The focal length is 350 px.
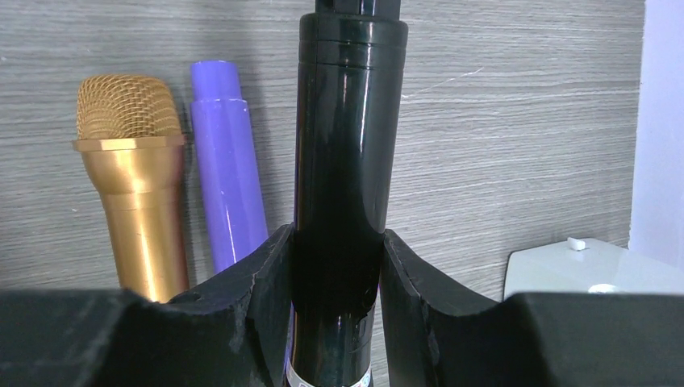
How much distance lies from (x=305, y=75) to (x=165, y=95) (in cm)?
10.5

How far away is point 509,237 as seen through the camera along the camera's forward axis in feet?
0.95

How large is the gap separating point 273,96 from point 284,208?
72 mm

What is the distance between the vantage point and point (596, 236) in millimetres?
322

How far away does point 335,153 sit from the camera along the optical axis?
0.11m

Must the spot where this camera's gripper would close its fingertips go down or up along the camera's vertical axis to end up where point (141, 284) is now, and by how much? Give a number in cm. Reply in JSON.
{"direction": "down", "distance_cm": 2.8}

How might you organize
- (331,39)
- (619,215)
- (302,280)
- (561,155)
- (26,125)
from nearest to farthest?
(331,39), (302,280), (26,125), (561,155), (619,215)

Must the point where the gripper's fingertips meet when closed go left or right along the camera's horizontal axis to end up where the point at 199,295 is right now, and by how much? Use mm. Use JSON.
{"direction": "left", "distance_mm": 28}

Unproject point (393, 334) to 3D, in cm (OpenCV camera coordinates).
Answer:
(1.3, 3.8, 9.5)

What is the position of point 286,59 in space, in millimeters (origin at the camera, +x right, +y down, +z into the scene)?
(-36, -86, 220)

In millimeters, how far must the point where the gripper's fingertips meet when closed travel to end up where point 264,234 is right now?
62

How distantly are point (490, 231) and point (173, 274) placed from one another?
23.3cm

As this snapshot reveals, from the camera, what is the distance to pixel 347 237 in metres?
0.12

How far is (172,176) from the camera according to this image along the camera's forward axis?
17.6 cm

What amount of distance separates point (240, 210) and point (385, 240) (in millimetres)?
93

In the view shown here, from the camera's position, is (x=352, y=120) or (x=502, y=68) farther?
(x=502, y=68)

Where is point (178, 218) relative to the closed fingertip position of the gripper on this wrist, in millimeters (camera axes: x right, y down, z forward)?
(-84, -4, 34)

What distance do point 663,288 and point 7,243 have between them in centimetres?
39.6

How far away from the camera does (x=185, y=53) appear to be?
0.662 feet

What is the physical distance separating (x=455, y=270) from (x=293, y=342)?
0.578 feet

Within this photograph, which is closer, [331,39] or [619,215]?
[331,39]

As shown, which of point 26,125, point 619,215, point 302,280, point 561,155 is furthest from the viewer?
point 619,215

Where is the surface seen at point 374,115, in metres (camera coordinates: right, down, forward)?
(0.009, -0.024, 0.108)

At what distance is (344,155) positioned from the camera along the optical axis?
0.359 ft

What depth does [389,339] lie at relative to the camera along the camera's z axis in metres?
0.10

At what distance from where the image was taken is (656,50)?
12.37 inches

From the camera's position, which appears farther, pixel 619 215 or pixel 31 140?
pixel 619 215
